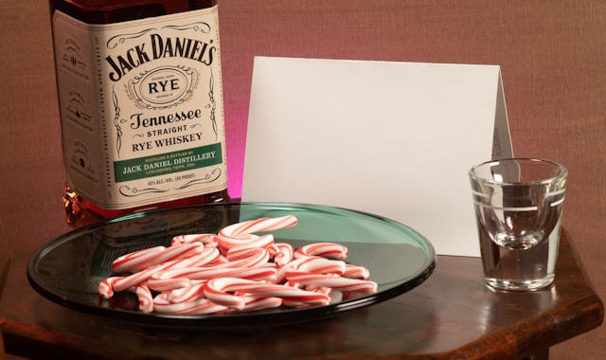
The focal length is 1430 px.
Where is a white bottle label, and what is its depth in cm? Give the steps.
Location: (142, 108)
Edge pixels: (133, 21), (151, 203)
Apparent size = √((151 − 133)² + (203 − 21)²) = 183 px
Physical size ≈ 10.6 cm
Distance = focal length × physical size ÷ apparent size = 1430 × 10.6 ÷ 183 = 82.8 cm
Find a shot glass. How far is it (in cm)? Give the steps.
Location: (519, 220)
Edge pixels: (518, 158), (519, 290)
Apparent size = √((519 − 518)² + (290 − 158)²) = 132 px
Physical size ≈ 6.7 cm
Distance = focal length × physical size ÷ apparent size = 1430 × 6.7 ÷ 132 = 72.6 cm
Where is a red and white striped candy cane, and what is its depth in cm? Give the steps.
Location: (258, 290)
Edge pixels: (204, 288), (329, 297)
Apparent size = √((329 − 204)² + (297 − 288)²) = 125 px
Physical size ≈ 5.9 cm
Distance = focal length × physical size ÷ apparent size = 1430 × 5.9 ÷ 125 = 67.5 cm
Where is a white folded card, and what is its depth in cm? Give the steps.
Location: (377, 140)
Edge pixels: (248, 125), (511, 155)
Apparent size = √((511 − 248)² + (155 − 125)²) = 265 px
Physical size ≈ 15.3 cm
Distance = focal length × physical size ÷ apparent size = 1430 × 15.3 ÷ 265 = 82.6 cm
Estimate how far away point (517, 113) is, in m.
0.94
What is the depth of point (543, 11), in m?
0.92
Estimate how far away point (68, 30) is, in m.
0.82
